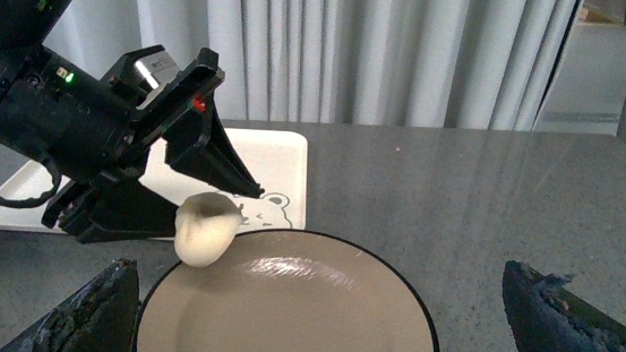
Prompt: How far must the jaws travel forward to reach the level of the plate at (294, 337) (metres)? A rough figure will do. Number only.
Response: 0.17

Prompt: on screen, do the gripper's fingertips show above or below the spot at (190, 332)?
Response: above

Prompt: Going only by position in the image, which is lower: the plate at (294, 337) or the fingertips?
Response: the plate at (294, 337)

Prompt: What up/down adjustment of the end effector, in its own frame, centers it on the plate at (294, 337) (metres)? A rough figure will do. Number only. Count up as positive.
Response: -0.23

